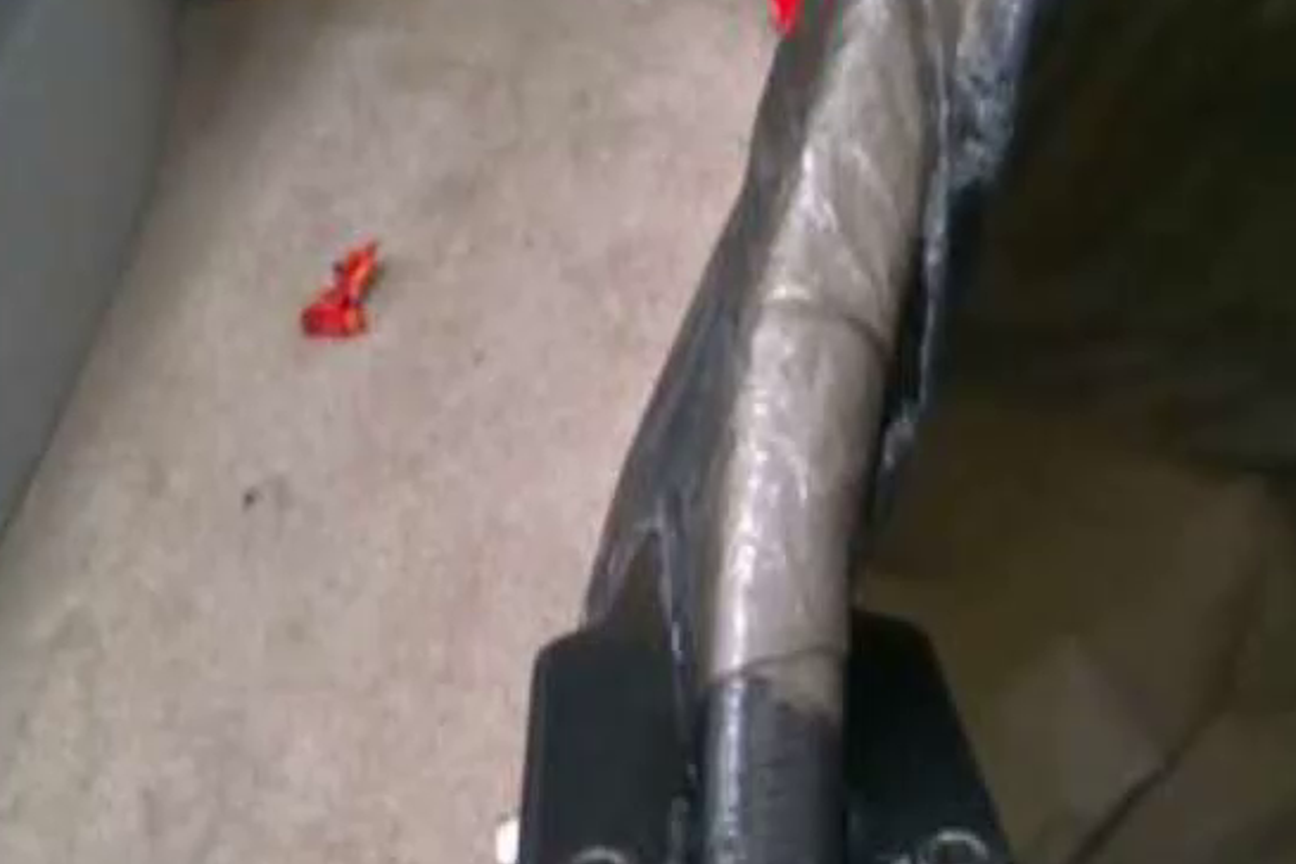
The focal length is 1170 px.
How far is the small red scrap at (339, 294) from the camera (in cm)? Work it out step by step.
Actual size ≈ 6.0 cm
Edges: (331, 338), (347, 251)
Size in pixels = sqrt((347 - 331)^2 + (338 - 251)^2) = 88 px
Distance = focal length * actual size / size in pixels = 1170 * 6.0 / 88 = 79.8 cm
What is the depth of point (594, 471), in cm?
71.9
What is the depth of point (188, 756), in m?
0.629
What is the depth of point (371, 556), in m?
0.698
